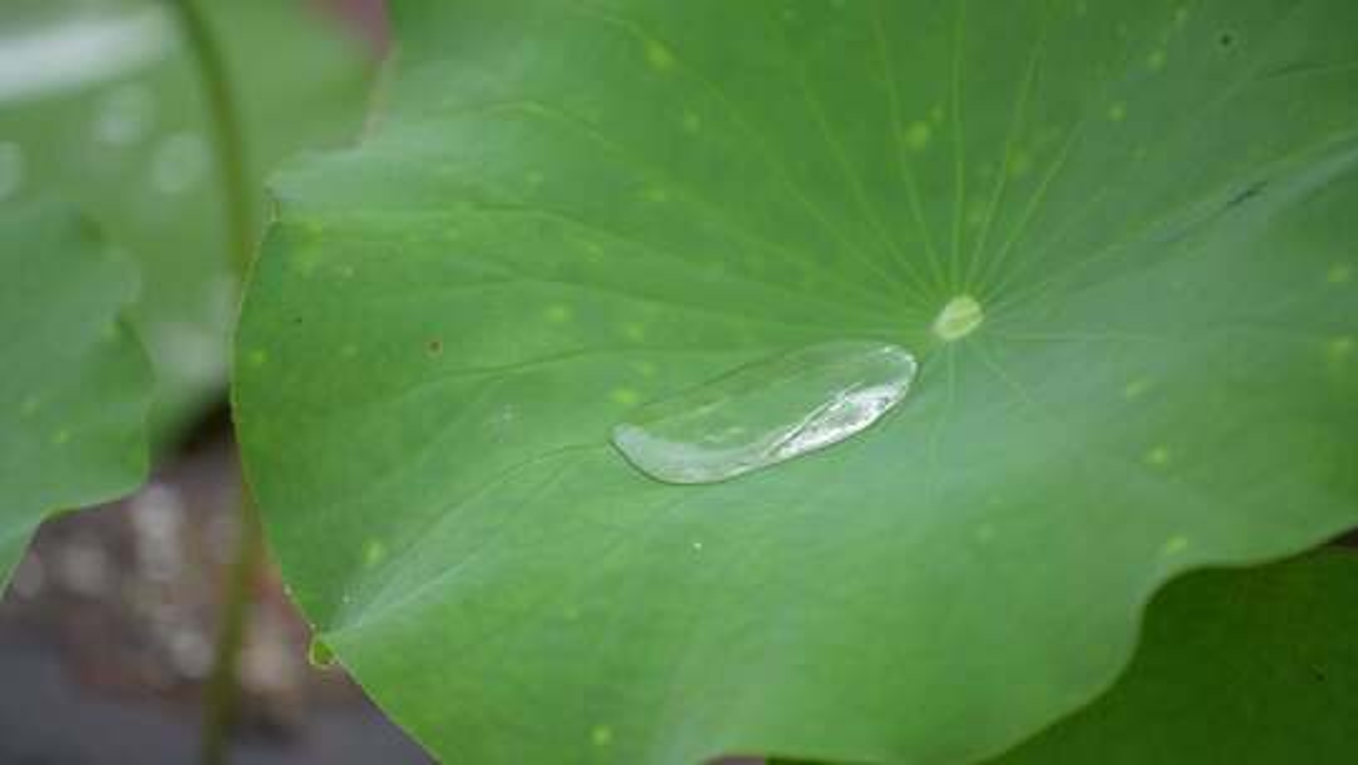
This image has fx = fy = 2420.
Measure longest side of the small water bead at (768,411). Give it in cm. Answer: About 7.0 centimeters.
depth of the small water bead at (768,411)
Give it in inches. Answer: Roughly 21.9 inches.
